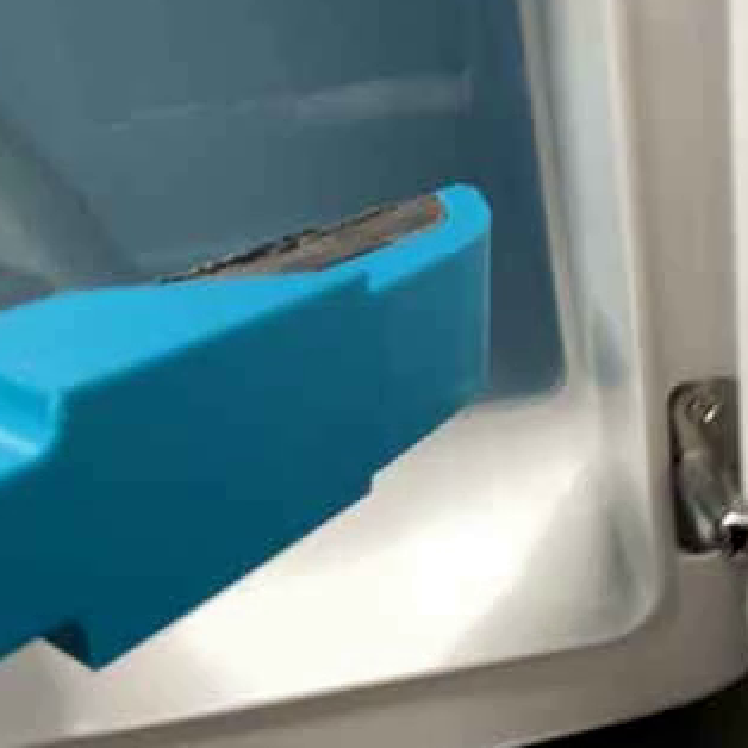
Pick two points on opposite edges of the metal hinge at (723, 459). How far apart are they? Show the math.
True span ≈ 2.7 cm
Edges: (712, 380), (737, 557)
Span in the image = √((737 − 712)² + (557 − 380)²) = 179 px
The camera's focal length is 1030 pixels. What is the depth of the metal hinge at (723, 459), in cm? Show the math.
Distance from the camera = focal length × true span ÷ span in the image = 1030 × 2.7 ÷ 179 = 15.5 cm
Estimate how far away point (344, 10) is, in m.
0.202
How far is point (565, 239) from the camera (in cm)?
21.6
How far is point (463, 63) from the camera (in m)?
0.210
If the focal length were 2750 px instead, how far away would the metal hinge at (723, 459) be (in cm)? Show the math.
Distance from the camera = focal length × true span ÷ span in the image = 2750 × 2.7 ÷ 179 = 41.5 cm
